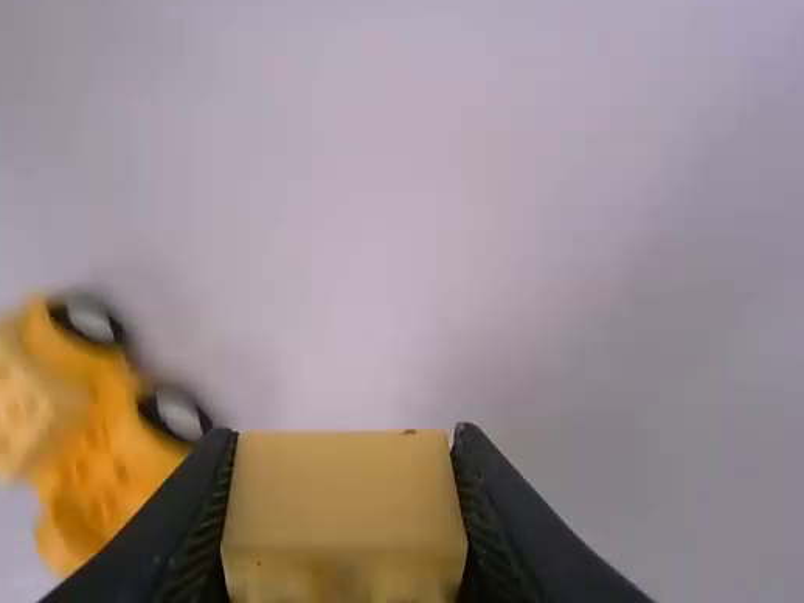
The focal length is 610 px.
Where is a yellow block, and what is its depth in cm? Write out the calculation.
Location: (339, 516)
Edges: (227, 515), (460, 515)
Size in the image = 460 - 227 = 233 px
Physical size ≈ 3.0 cm
Depth = focal length * physical size / size in the image = 610 * 3.0 / 233 = 7.9 cm
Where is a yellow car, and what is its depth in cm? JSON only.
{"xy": [51, 409], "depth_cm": 18.0}
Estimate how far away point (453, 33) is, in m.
0.193
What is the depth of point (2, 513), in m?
0.231
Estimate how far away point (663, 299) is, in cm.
16.4
